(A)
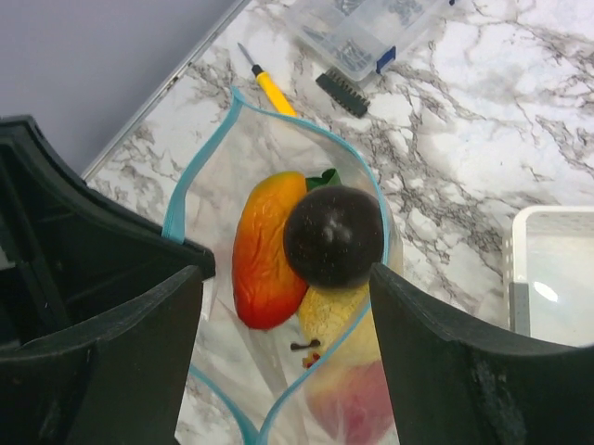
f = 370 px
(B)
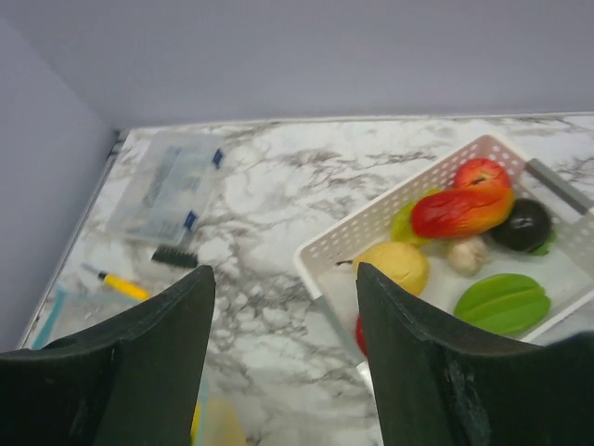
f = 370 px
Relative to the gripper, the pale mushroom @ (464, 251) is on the right.
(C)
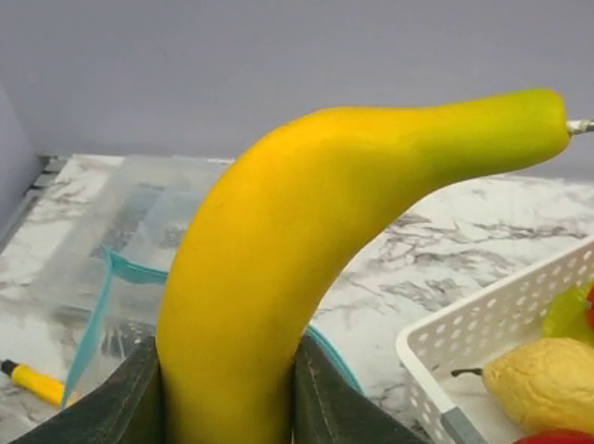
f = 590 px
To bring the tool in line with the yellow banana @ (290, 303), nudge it right.
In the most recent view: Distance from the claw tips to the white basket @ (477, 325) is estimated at 33.1 cm.
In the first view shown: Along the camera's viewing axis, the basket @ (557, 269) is 35.8 cm out.
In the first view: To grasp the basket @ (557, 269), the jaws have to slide right.
